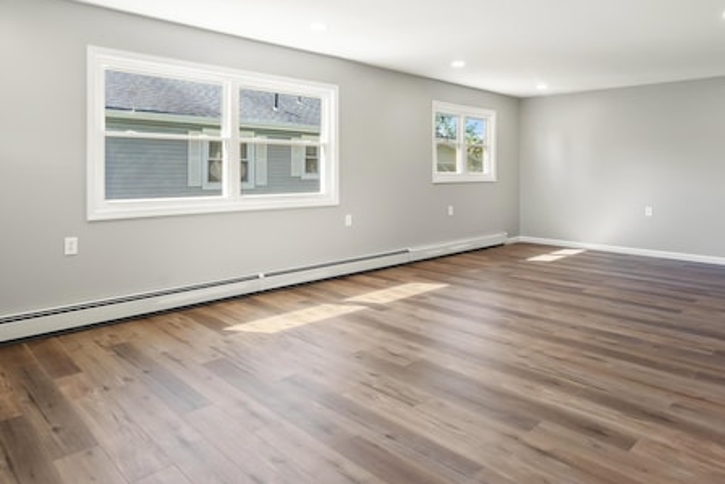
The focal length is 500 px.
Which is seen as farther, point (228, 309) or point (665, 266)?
point (665, 266)

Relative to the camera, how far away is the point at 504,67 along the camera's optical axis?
5771mm

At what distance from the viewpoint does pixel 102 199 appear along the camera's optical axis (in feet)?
12.6

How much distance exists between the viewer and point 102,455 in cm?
211

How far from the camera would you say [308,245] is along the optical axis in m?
5.27

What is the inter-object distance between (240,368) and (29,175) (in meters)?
2.06

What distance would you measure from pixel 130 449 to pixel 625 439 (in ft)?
6.99

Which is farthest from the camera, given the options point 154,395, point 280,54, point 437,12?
point 280,54

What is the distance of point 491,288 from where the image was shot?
16.6 ft

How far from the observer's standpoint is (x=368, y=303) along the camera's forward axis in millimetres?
4501

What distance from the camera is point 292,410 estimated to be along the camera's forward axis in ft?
8.22

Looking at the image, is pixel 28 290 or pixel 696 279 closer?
pixel 28 290

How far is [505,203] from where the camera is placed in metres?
8.09

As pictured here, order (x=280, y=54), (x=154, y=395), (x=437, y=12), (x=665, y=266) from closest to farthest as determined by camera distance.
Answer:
(x=154, y=395), (x=437, y=12), (x=280, y=54), (x=665, y=266)

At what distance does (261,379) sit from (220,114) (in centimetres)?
269

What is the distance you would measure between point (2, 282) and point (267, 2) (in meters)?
2.71

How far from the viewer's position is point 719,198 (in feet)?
20.9

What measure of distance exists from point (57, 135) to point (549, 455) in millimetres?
3707

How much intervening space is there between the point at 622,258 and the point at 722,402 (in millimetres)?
4581

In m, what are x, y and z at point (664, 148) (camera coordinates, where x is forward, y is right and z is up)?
(6.75, 4.13, 1.30)

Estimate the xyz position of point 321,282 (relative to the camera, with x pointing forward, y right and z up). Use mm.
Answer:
(5315, -439, -419)

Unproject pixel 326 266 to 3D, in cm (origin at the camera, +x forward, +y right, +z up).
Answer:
(536, -39, -25)

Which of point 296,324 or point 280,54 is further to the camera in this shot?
point 280,54
